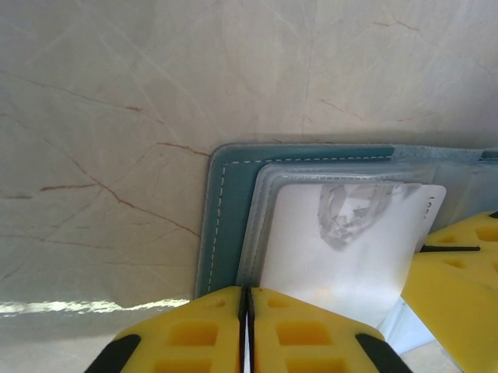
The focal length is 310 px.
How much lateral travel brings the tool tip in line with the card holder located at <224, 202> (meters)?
0.006 meters left
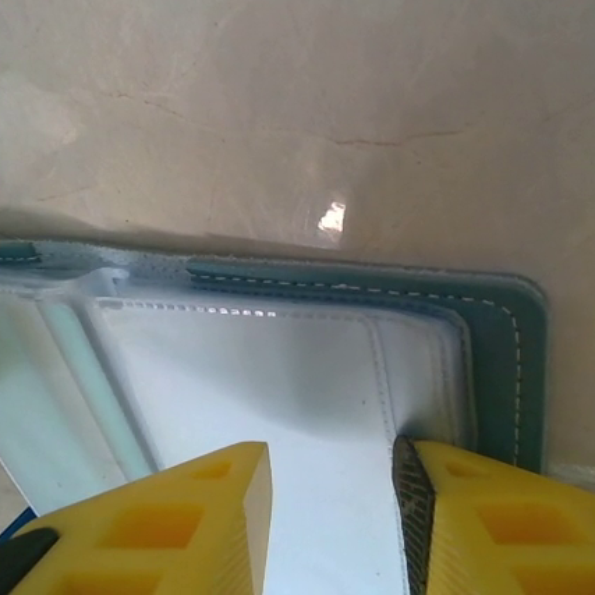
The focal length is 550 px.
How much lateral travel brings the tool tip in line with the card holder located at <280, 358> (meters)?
0.009 meters left
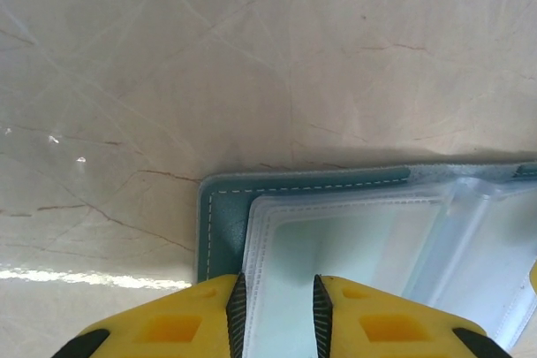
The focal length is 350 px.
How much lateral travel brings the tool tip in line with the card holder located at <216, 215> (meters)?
0.016 meters left
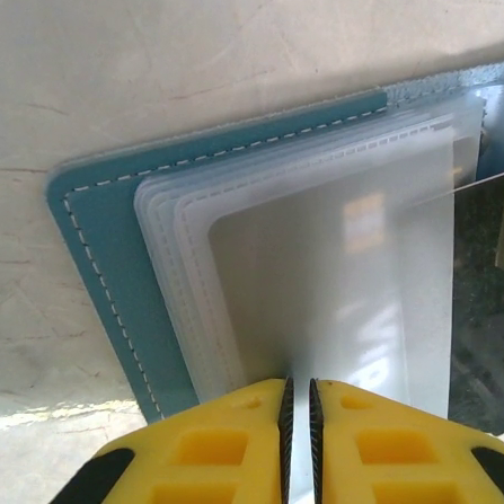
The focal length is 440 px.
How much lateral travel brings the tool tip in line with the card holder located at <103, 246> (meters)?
0.032 meters left
